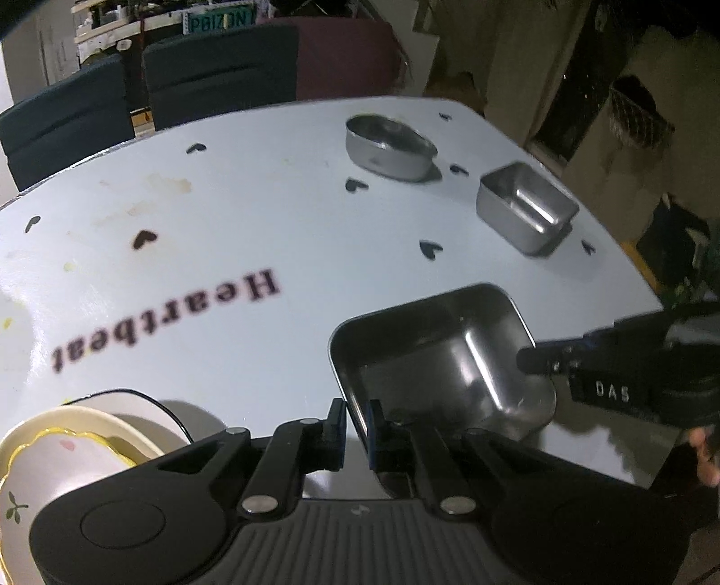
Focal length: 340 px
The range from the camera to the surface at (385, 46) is fifty-eight inches.
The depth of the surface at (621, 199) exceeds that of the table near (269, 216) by fifty-one inches.
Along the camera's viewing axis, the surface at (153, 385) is nine inches out.
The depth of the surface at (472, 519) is two inches.
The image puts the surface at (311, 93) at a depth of fifty-eight inches.
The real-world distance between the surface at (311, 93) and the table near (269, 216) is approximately sixty-four inches.
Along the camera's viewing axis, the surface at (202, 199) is thirteen inches out.
